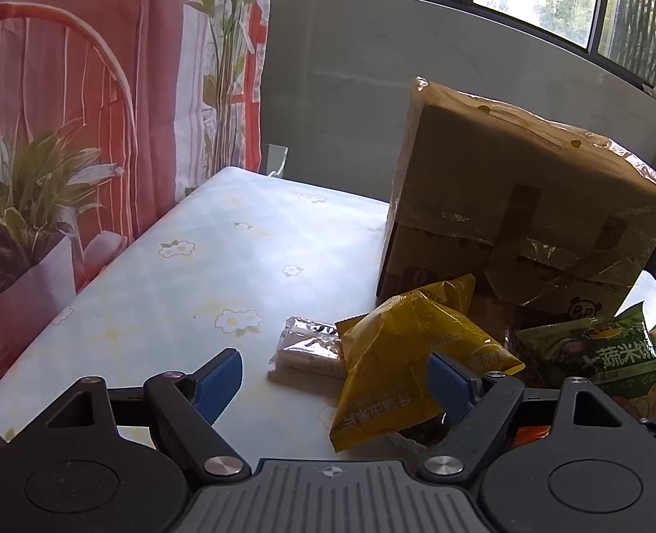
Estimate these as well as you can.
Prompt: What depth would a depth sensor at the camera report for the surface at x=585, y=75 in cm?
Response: 127.4 cm

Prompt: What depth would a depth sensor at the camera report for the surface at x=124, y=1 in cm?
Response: 29.5 cm

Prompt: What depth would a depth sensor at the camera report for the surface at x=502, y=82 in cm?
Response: 136.1 cm

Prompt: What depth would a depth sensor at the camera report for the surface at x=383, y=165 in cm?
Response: 162.6 cm

